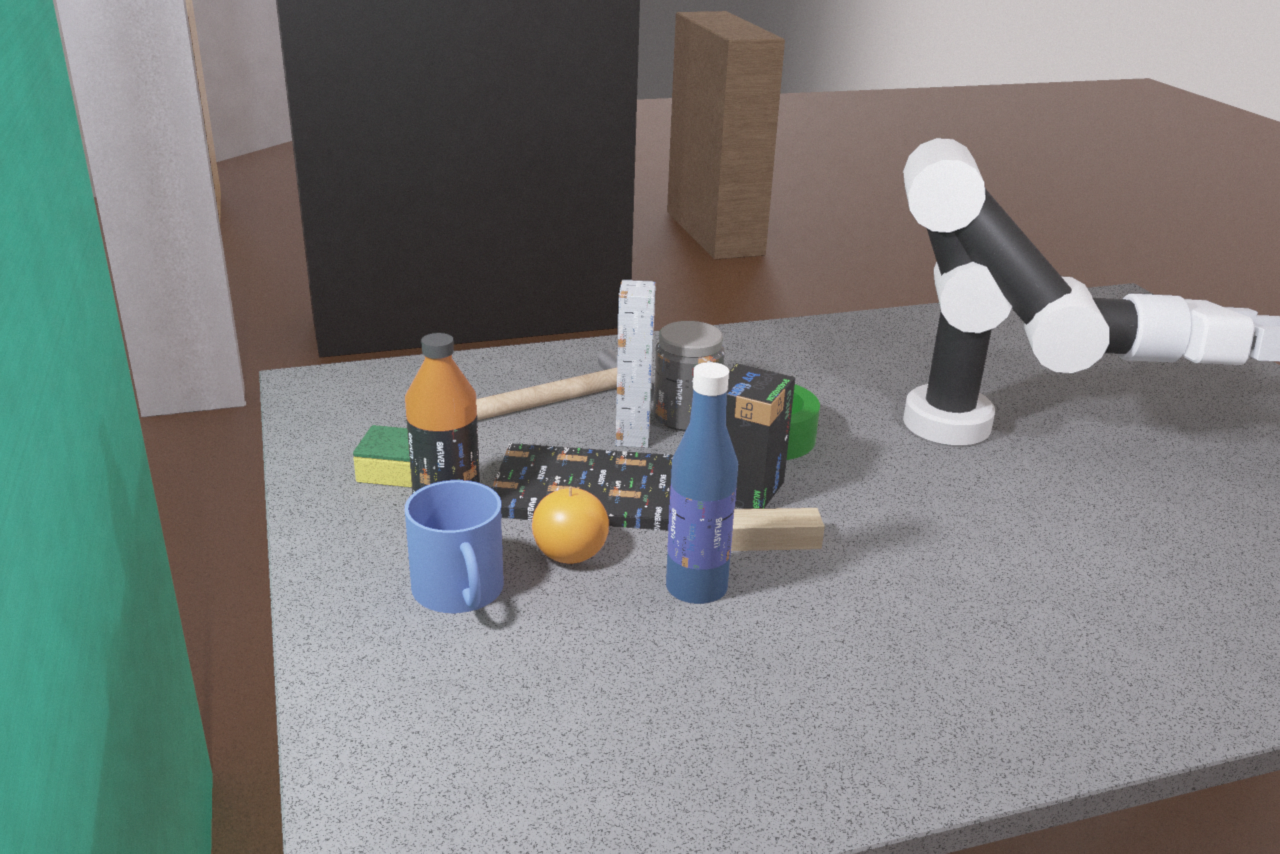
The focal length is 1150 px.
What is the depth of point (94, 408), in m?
1.171
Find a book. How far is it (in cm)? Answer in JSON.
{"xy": [593, 471], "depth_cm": 125.9}
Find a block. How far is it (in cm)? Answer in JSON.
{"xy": [777, 529], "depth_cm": 115.1}
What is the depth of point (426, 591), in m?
1.055
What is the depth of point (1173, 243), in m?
4.079
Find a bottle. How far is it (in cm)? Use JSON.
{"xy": [702, 495], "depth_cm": 102.4}
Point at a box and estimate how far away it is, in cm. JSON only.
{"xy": [634, 362], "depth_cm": 128.3}
